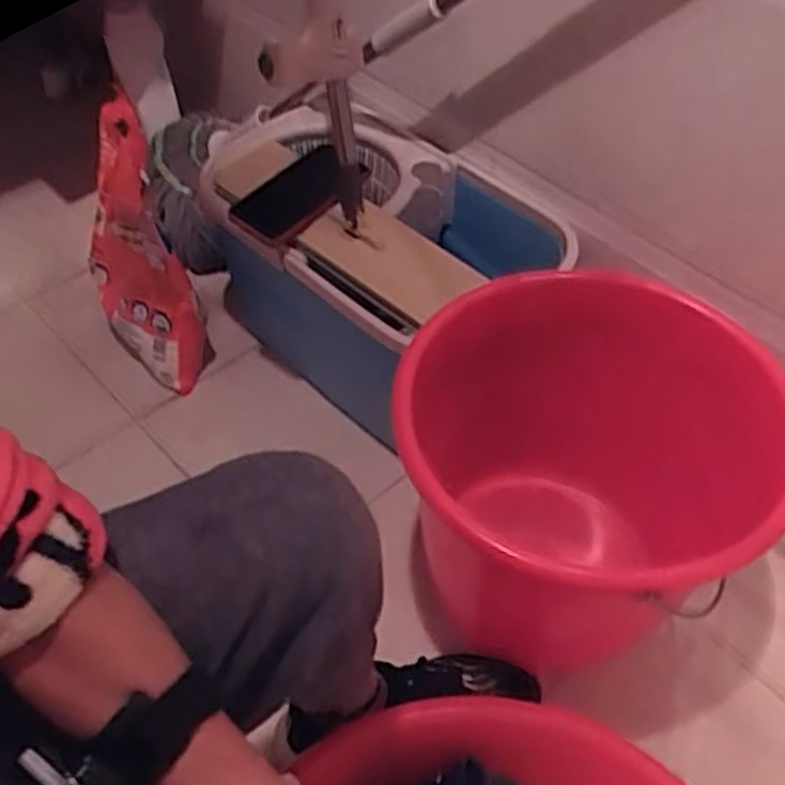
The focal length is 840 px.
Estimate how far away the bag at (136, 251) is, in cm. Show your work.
Edges: (101, 106), (192, 391)
Physical span: about 39.0 cm
Apparent span = sqrt((192 - 101)^2 + (391 - 106)^2) = 299 px
Depth = focal length * physical span / apparent span = 840 * 39.0 / 299 = 109.6 cm
